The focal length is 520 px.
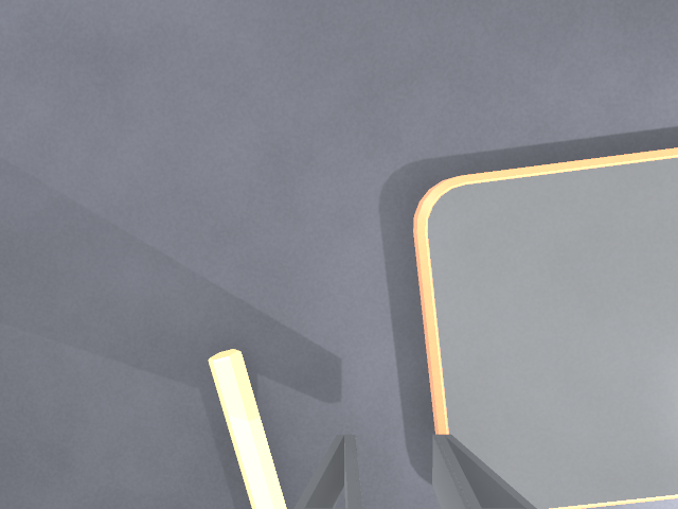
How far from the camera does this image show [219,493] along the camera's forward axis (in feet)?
0.410

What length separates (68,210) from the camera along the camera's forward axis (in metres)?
0.117

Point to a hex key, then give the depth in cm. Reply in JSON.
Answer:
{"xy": [246, 429], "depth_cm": 11.6}

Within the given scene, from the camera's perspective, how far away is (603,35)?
115 mm

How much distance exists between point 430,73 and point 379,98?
0.012 metres

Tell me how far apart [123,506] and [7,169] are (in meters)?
0.084

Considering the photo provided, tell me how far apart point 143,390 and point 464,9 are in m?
0.113

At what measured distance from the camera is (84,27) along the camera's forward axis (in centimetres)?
11.3

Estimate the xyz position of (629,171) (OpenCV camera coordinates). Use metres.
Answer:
(0.060, -0.017, 0.110)

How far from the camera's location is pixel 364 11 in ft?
0.373

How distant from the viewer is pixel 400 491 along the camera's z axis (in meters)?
0.126

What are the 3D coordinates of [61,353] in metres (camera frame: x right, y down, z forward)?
(-0.065, 0.023, 0.121)

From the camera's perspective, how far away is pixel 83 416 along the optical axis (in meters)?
0.122

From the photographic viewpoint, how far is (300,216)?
0.388 ft

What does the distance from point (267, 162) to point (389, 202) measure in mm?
29
